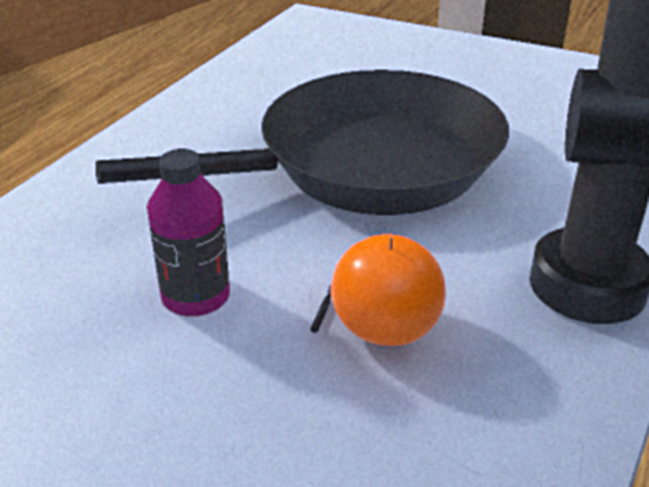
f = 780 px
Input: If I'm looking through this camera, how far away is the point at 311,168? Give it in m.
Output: 0.794 meters
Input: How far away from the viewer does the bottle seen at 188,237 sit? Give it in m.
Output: 0.578 meters
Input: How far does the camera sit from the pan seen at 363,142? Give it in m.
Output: 0.835 meters
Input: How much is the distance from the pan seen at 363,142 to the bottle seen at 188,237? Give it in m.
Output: 0.311 meters
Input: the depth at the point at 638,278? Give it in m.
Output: 0.616 meters
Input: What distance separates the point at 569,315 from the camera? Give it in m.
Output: 0.626 meters
